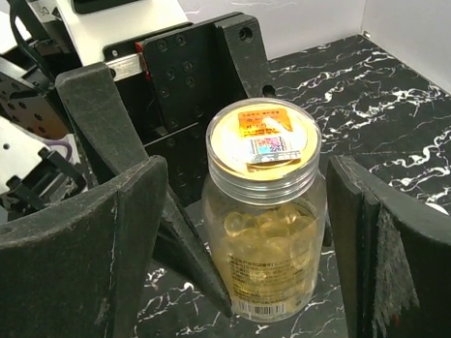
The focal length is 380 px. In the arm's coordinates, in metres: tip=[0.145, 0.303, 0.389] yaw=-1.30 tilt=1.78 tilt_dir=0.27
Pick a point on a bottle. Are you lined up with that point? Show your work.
Bottle: pixel (264, 188)
Where the gripper would land if lowered vertically: (246, 162)
Error right in the image ≈ 0.006 m
Error up in the image ≈ -0.027 m
Image right, in the arm's axes = (cos(yaw), sin(yaw)) = (cos(-1.30), sin(-1.30)) = (0.267, -0.964)
Image up, in the arm's axes = (-sin(yaw), cos(yaw)) = (0.964, 0.267)
Move = error right * image right + error up * image up = 0.006 * (0.267, -0.964) + (-0.027) * (0.964, 0.267) = (-0.024, -0.013) m
Target = tip + move = (0.145, 0.303) + (-0.024, -0.013) = (0.121, 0.290) m
Length of the move = sqrt((-0.024)^2 + (-0.013)^2) = 0.027 m
Lined up (within 0.02 m)? 0.027 >= 0.02, so no
